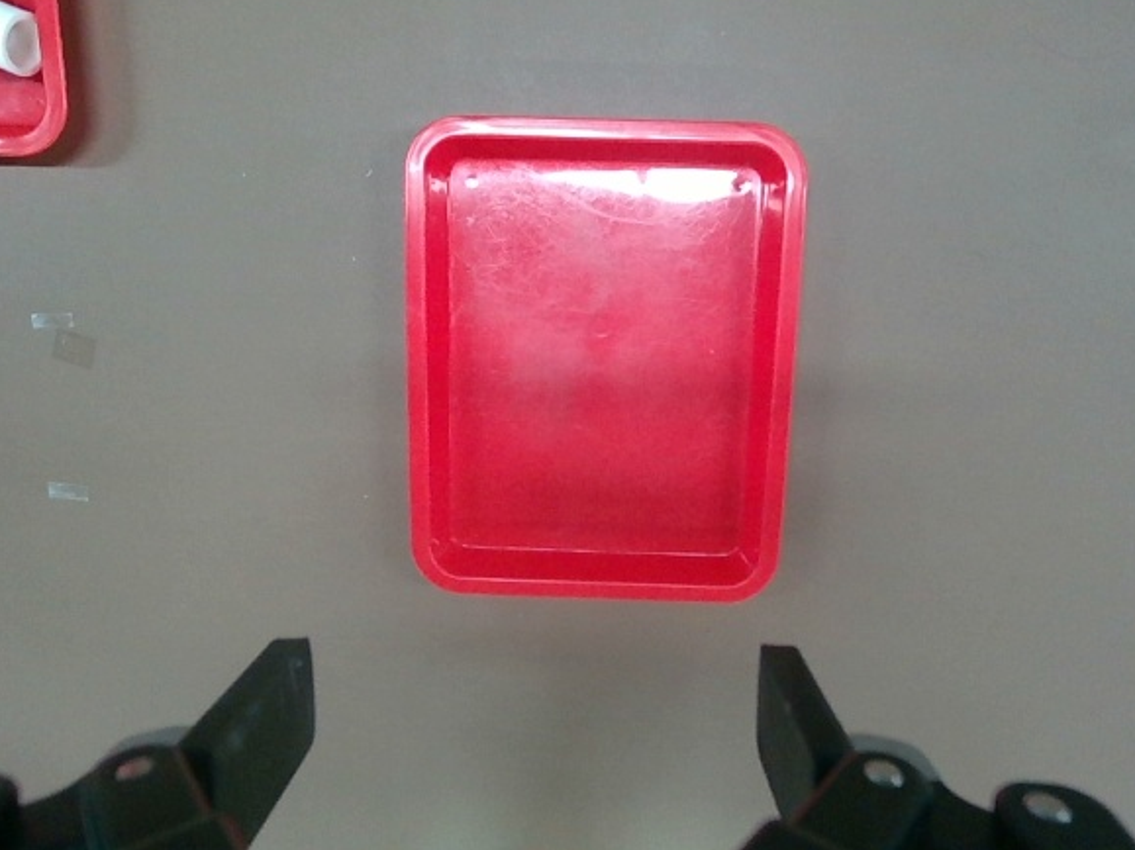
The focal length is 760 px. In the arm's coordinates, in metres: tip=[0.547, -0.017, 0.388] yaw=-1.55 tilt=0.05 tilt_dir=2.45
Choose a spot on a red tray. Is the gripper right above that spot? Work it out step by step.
Red tray: pixel (608, 359)
Where the gripper would land: (590, 384)
Offset right in the image: about 0.013 m
Offset up in the image: about 0.019 m
Image right, in the arm's axes = (cos(yaw), sin(yaw)) = (cos(-1.55), sin(-1.55)) = (0.021, -1.000)
Image up, in the arm's axes = (-sin(yaw), cos(yaw)) = (1.000, 0.021)
Move = offset right * image right + offset up * image up = 0.013 * (0.021, -1.000) + 0.019 * (1.000, 0.021) = (0.019, -0.013) m
New position = tip + move = (0.547, -0.017) + (0.019, -0.013) = (0.566, -0.030) m
Distance to move = sqrt(0.019^2 + (-0.013)^2) = 0.023 m
Lined up (within 0.02 m)? 0.023 >= 0.02, so no
